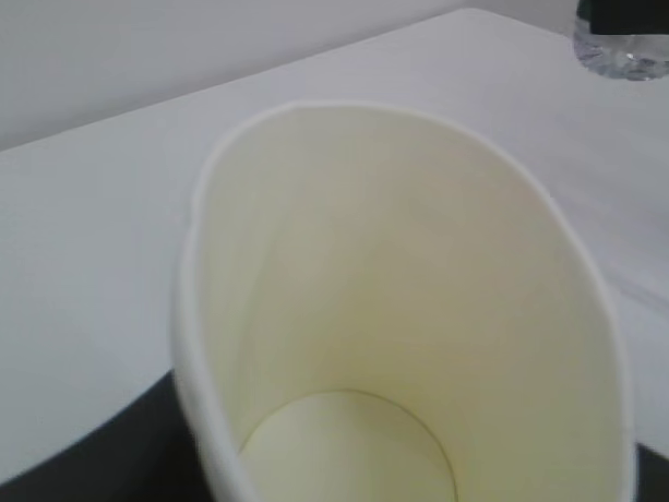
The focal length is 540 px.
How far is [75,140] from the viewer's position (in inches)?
17.49

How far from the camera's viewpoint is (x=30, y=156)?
0.422m

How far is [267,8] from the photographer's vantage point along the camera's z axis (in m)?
0.557

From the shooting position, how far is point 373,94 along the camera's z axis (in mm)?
564

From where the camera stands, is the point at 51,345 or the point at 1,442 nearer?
the point at 1,442

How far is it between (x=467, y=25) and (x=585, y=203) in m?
0.424

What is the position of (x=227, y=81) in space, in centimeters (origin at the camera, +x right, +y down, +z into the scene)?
(-11.5, -18.3, 57.5)

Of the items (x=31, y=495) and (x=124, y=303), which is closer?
(x=31, y=495)

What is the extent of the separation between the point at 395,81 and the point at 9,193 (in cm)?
39.4

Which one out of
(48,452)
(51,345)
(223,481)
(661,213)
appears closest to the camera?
(223,481)

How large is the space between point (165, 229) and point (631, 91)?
554mm

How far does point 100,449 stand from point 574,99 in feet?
2.056

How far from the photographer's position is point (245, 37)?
1.830 ft

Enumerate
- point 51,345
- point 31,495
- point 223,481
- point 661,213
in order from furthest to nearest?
point 661,213 → point 51,345 → point 223,481 → point 31,495

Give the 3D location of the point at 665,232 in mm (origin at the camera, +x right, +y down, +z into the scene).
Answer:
(257, -14, 418)

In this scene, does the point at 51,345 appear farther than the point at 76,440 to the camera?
Yes

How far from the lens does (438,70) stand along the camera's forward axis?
626 millimetres

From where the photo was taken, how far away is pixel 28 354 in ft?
0.950

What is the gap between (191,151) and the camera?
1.474 ft

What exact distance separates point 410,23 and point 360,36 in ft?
0.337

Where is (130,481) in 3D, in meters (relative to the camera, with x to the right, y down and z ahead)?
(-0.025, 0.028, 0.068)

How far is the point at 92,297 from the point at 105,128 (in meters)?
0.201

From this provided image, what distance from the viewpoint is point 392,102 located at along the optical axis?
0.555 metres
